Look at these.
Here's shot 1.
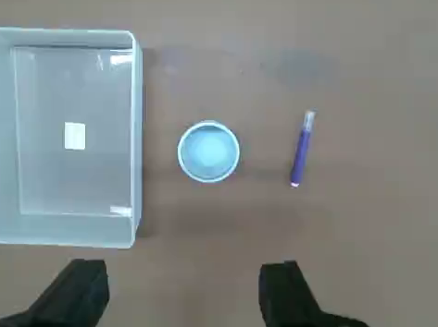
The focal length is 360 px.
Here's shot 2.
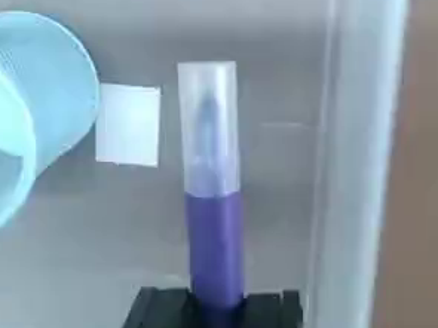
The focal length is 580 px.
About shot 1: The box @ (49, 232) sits 22.9 inches from the camera.
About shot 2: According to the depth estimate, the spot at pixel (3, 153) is 13.2 inches from the camera.
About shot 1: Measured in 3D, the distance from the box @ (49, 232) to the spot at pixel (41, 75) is 10.4 inches.
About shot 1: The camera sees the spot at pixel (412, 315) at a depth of 27.4 inches.
